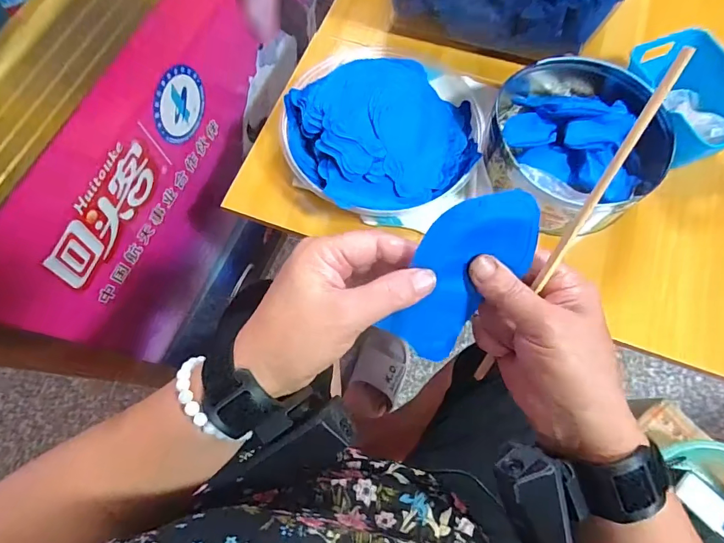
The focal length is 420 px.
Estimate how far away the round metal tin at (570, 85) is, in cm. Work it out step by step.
Opposite edges: (485, 148), (674, 147)
Physical span ≈ 22.3 cm
Span in the image = √((674 - 485)² + (148 - 147)²) = 189 px
Distance from the camera = focal length × physical span / span in the image = 420 × 22.3 / 189 = 49.6 cm
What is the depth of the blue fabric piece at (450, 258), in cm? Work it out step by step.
Opposite edges: (530, 194), (395, 336)
Physical span ≈ 12.1 cm
Span in the image = √((530 - 395)² + (336 - 194)²) = 196 px
Distance from the camera = focal length × physical span / span in the image = 420 × 12.1 / 196 = 25.9 cm
